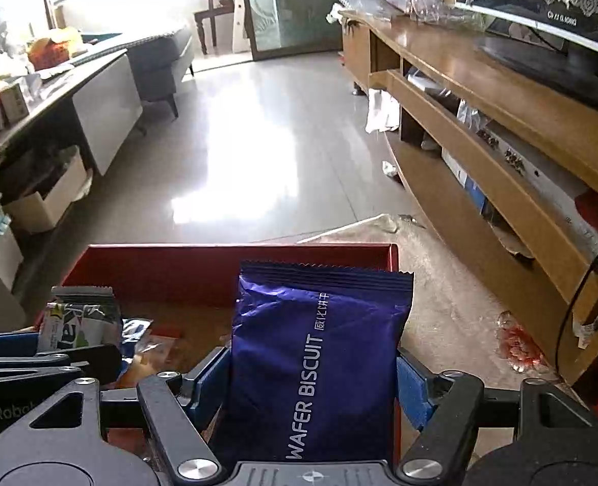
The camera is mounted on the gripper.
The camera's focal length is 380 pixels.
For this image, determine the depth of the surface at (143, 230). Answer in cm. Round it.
Approximately 92 cm.
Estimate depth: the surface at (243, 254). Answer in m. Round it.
0.28 m or so.
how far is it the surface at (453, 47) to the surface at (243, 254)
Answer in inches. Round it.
That's roughly 25 in.
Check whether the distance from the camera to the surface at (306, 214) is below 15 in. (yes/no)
No.
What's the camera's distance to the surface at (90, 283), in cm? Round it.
31 cm or so.
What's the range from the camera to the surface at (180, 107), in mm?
It's 1685 mm away.
